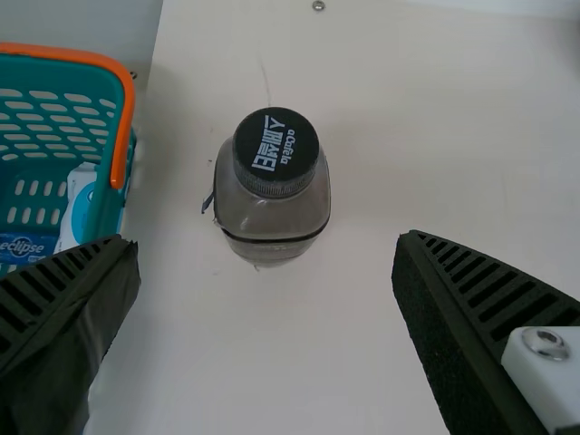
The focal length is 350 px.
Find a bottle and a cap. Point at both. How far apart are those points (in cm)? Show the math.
Bottle: pixel (270, 177), depth ≈ 15.3 cm
Cap: pixel (276, 147), depth ≈ 15.7 cm
Difference in the image plane ≈ 1.4 cm
Depth difference = 15.7 - 15.3 = 0.4 cm
Distance = √(difference in the image plane² + depth difference²) = √(1.4² + 0.4²) = 1.5 cm
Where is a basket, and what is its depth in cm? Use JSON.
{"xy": [67, 100], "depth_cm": 34.7}
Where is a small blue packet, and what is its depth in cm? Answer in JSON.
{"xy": [21, 248], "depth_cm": 40.8}
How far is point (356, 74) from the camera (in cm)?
37.7
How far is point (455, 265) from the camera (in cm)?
9.6
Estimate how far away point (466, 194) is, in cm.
34.5
